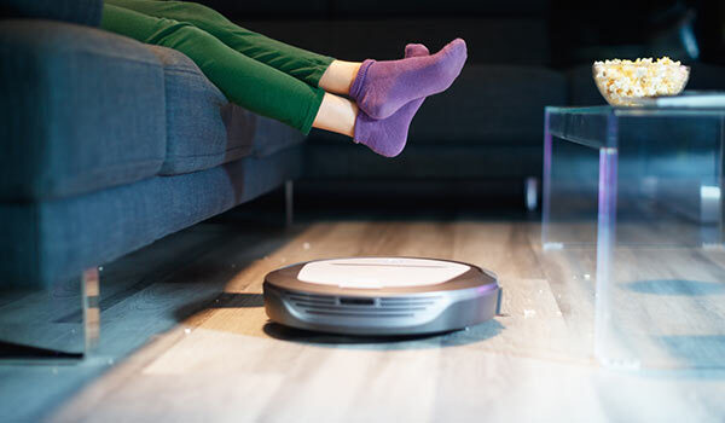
What would the bowl of popcorn located at column 639, row 80 measure tip to tip?

around 0.18 metres

Compare the robot vacuum with the glass bowl located at column 641, row 98 and say which is bigger.

the robot vacuum

Estimate the camera's range to the bowl of popcorn located at column 639, row 80.

around 2.39 metres

